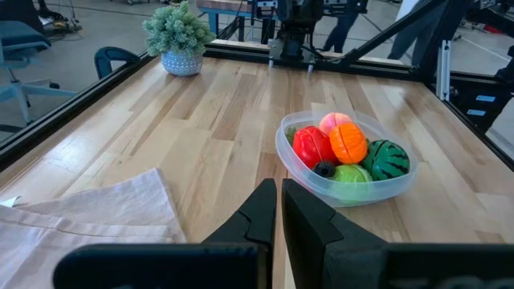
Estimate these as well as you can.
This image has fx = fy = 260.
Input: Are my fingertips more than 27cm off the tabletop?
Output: No
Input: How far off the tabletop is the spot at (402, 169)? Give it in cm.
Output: 5.4
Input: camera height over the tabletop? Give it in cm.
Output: 24.3
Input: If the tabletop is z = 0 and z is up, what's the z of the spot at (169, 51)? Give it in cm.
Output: 6.3
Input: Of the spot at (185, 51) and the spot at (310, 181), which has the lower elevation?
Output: spot at (310, 181)
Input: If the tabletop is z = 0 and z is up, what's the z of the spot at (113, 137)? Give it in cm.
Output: 0.0
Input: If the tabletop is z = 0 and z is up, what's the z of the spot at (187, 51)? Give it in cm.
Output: 6.6
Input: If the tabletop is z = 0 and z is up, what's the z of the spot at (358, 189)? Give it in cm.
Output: 4.4
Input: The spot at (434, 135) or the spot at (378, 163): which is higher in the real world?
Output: spot at (378, 163)
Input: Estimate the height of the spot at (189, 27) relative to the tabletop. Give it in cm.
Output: 11.3
